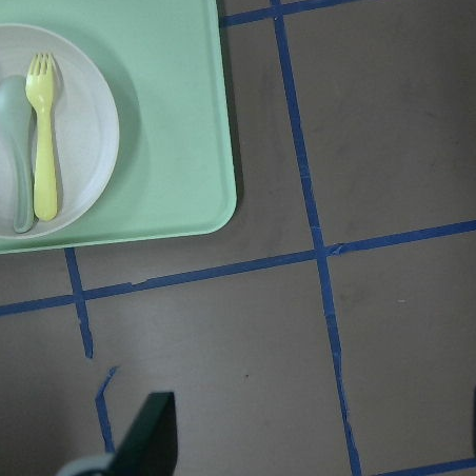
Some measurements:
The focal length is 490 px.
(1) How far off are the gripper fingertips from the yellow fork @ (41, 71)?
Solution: The fingertips are 43.6cm from the yellow fork.
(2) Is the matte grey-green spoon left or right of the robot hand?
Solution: The matte grey-green spoon? left.
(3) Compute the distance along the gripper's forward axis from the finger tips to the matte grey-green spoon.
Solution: That'd be 32.0cm.
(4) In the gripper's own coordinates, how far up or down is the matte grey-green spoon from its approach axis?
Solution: It's 13.8cm up.
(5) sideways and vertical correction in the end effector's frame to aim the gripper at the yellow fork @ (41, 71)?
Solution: Move 24.5cm left and 17.1cm up.
